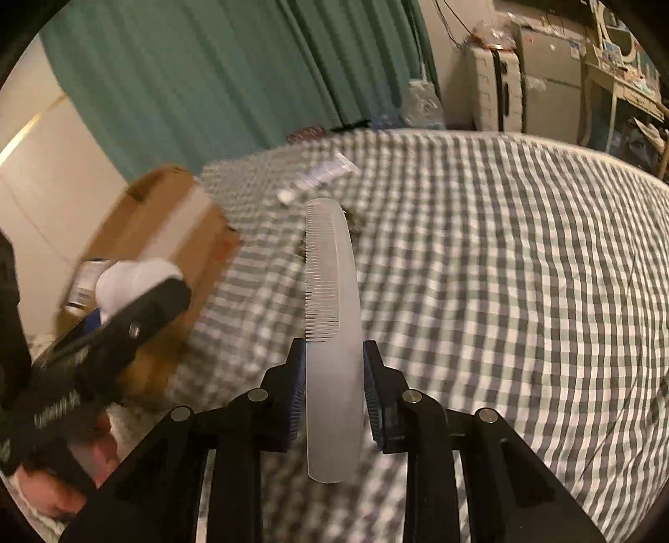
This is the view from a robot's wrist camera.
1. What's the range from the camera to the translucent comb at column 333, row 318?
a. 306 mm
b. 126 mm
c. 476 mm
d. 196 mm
b
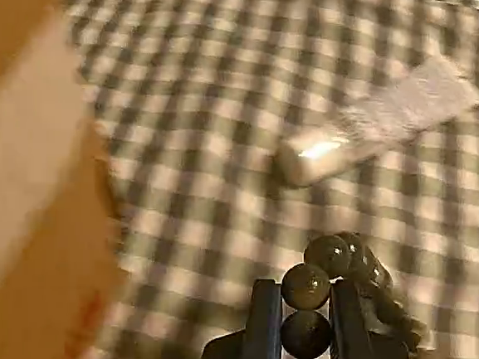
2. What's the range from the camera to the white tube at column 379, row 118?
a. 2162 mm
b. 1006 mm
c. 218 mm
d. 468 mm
c
